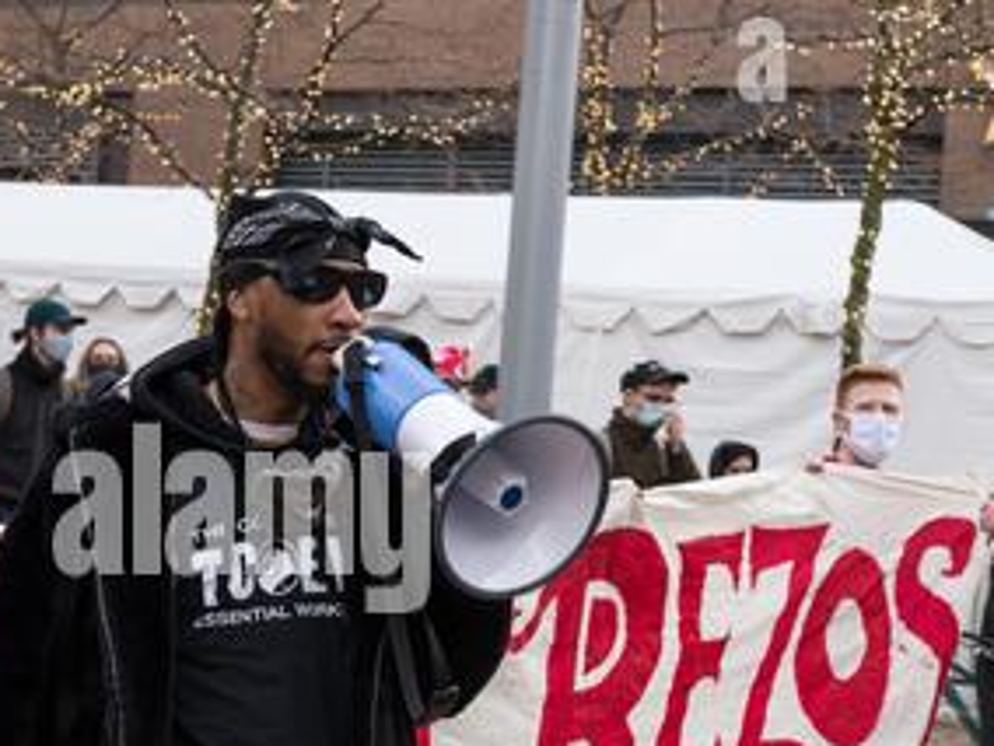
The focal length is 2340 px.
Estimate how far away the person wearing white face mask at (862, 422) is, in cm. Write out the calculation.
Edge pixels: (867, 364), (868, 468)
True size ≈ 30.7 cm
Size in pixels = sqrt((868 - 867)^2 + (468 - 364)^2) = 104 px
Distance = focal length * true size / size in pixels = 2340 * 30.7 / 104 = 690.8 cm
